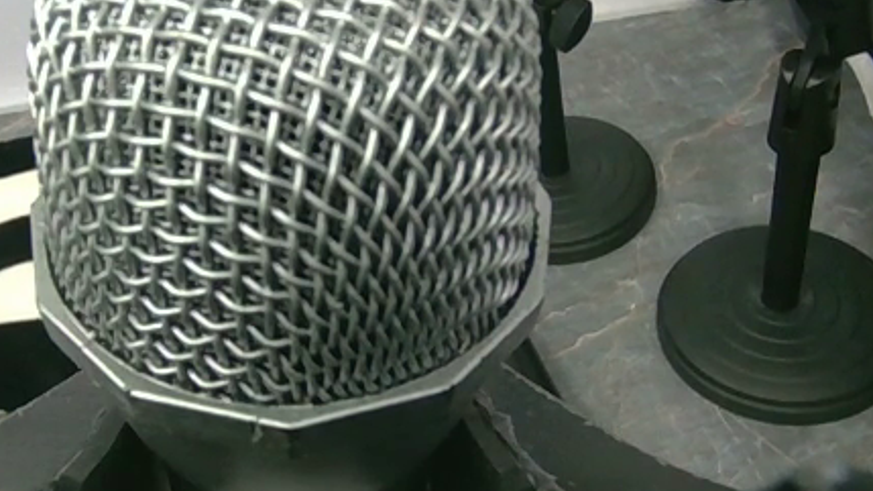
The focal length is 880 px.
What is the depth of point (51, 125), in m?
0.08
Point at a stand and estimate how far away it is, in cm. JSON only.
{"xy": [784, 318], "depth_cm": 41.6}
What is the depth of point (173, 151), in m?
0.07
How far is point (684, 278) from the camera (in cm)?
45.5
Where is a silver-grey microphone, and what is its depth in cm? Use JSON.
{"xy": [292, 210], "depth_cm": 6.9}
